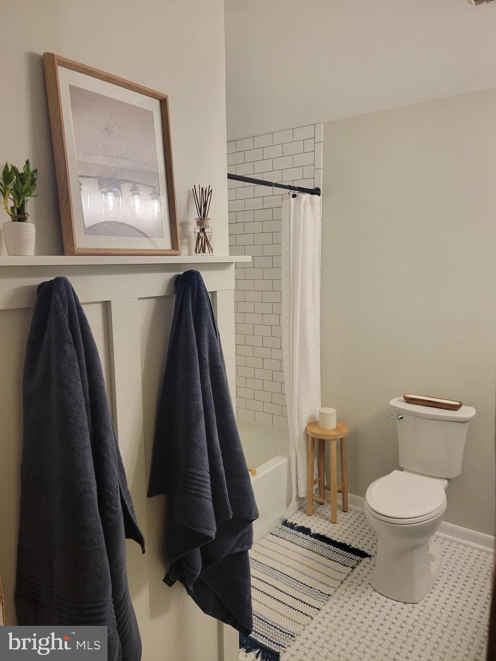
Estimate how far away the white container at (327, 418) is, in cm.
300.3
